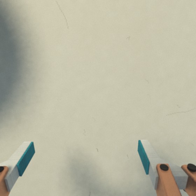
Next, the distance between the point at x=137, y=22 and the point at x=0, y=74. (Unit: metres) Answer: About 0.140 m
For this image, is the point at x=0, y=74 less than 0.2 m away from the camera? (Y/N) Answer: Y
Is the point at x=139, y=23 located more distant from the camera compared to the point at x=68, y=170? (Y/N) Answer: N
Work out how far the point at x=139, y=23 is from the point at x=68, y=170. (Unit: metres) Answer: About 0.181 m
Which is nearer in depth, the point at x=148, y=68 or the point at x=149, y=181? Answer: The point at x=148, y=68
